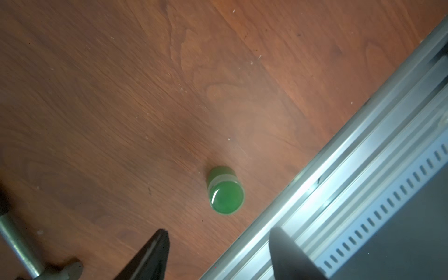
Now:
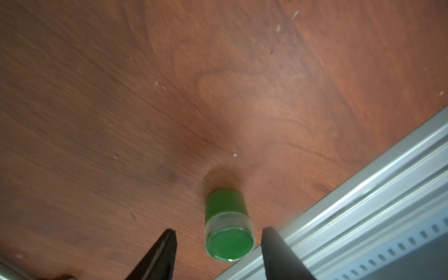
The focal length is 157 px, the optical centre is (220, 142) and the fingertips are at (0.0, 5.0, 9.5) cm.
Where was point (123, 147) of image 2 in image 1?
[153, 130]
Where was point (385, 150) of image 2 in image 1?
[328, 140]
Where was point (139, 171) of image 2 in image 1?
[161, 149]
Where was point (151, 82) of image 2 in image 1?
[178, 87]
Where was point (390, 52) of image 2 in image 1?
[315, 77]
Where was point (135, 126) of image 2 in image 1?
[164, 115]
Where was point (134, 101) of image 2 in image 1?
[166, 98]
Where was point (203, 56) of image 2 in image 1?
[210, 74]
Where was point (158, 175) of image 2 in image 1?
[174, 153]
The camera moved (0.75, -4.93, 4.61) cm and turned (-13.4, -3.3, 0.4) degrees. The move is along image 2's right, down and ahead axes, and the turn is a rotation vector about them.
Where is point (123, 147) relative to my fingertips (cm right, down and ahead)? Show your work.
Same point in image 1: (153, 130)
Lens distortion: small
With the camera's turn undone = (153, 130) rotated by (13.4, 3.3, -0.4) degrees = (160, 93)
Shift in y = 93 - 147 = -54 px
Pixels from centre = 93 - 142 = -49 px
Depth = (focal length * move down - pixels from centre * move ahead) / shift = (157 * (-4.93) - (-49) * 4.61) / (-54) = (-774.01 - (-225.89)) / (-54) = -548.12 / (-54) = 10.2 cm
Right of the camera = (x - centre x) * depth / focal length = (123 - 220) * 10.2 / 157 = -6.3 cm
Down from the camera = (y - centre y) * depth / focal length = (147 - 142) * 10.2 / 157 = 0.3 cm
Offset = (right, down, depth) - fingertips = (-6.3, 0.3, 10.2) - (0.0, 5.0, 9.5) = (-6.3, -4.7, 0.7) cm
Between the fingers? no
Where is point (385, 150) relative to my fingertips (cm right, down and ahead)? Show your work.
Same point in image 1: (328, 140)
Lens distortion: small
With the camera's turn undone = (328, 140) rotated by (13.4, 3.3, -0.4) degrees = (346, 101)
Shift in y = 101 - 150 = -49 px
Pixels from centre = 101 - 142 = -41 px
Depth = (focal length * move down - pixels from centre * move ahead) / shift = (157 * (-4.93) - (-41) * 4.61) / (-49) = (-774.01 - (-189.01)) / (-49) = -585 / (-49) = 11.9 cm
Right of the camera = (x - centre x) * depth / focal length = (385 - 220) * 11.9 / 157 = 12.5 cm
Down from the camera = (y - centre y) * depth / focal length = (150 - 142) * 11.9 / 157 = 0.6 cm
Offset = (right, down, depth) - fingertips = (12.5, 0.6, 11.9) - (0.0, 5.0, 9.5) = (12.5, -4.4, 2.4) cm
Between the fingers? no
